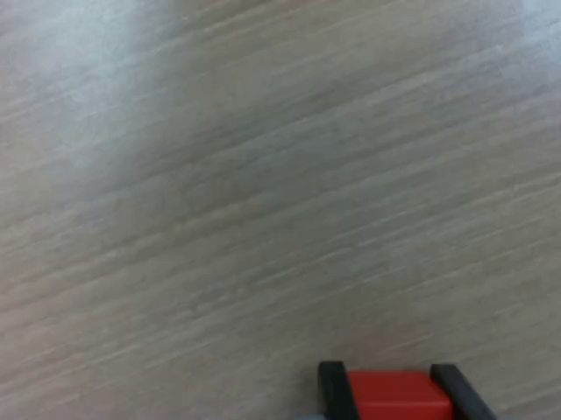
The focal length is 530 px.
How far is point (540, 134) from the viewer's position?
16.3cm

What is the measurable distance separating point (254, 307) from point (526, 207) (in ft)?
0.291

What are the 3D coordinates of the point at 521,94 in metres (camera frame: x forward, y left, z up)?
(0.163, -0.073, 0.035)

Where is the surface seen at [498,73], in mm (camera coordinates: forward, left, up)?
(163, -66, 42)

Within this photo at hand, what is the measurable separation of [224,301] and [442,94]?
93 millimetres

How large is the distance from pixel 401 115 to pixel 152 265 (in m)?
0.091

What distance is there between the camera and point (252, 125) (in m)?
0.167

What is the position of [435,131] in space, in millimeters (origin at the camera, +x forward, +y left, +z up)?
(164, -48, 24)

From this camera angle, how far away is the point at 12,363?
173 mm

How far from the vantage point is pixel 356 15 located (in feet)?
0.538

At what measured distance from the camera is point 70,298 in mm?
171

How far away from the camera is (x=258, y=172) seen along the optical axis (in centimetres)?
16.7

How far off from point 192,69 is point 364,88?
0.175ft

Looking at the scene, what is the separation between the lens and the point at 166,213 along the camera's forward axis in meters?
0.169

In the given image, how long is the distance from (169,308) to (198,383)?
1.01 inches

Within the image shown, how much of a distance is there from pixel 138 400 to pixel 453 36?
14.9 cm

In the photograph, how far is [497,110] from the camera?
0.536ft

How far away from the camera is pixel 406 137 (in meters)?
0.165
